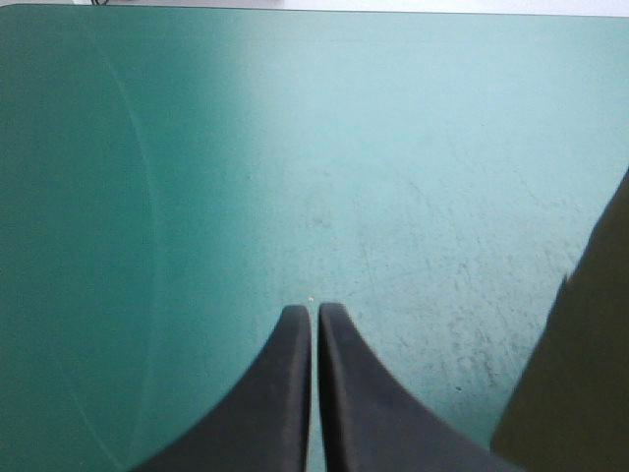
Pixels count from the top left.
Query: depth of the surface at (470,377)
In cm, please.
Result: 33 centimetres.
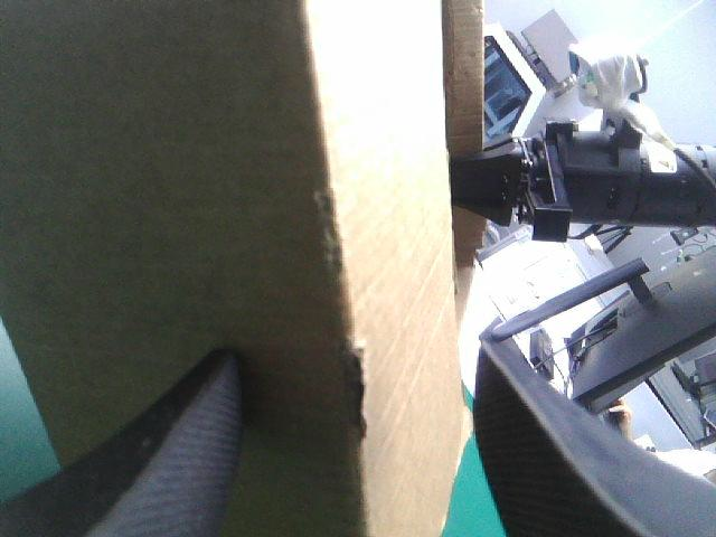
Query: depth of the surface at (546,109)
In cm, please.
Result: 420 centimetres.
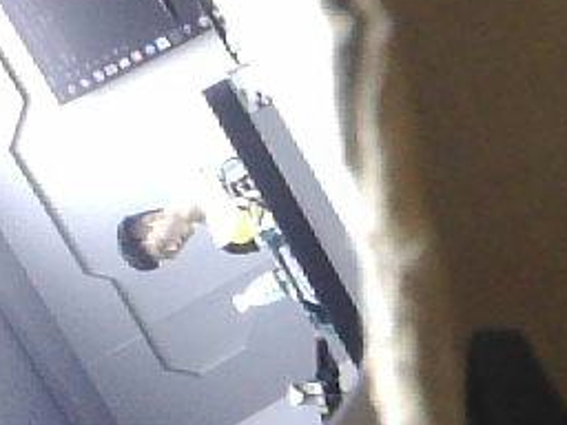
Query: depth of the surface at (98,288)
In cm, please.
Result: 429 centimetres.
